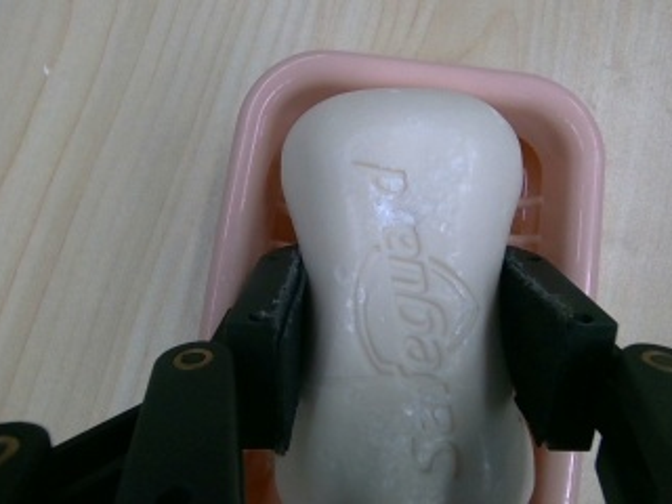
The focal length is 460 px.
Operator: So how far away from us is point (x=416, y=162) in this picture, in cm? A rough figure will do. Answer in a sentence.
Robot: In this image, the depth of point (x=416, y=162) is roughly 7 cm.
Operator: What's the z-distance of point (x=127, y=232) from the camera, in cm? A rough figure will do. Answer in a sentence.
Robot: The distance from the camera to point (x=127, y=232) is 14 cm.
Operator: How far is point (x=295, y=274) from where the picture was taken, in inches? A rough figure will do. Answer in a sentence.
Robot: The distance between the lens and point (x=295, y=274) is 3 in.
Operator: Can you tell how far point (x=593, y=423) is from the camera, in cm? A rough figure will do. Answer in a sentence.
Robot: The camera sees point (x=593, y=423) at a depth of 7 cm.
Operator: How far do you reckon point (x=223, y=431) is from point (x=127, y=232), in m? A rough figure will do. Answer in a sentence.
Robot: The vector from point (x=223, y=431) to point (x=127, y=232) has a length of 0.10 m.
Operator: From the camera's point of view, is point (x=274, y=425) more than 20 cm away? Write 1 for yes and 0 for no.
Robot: 0
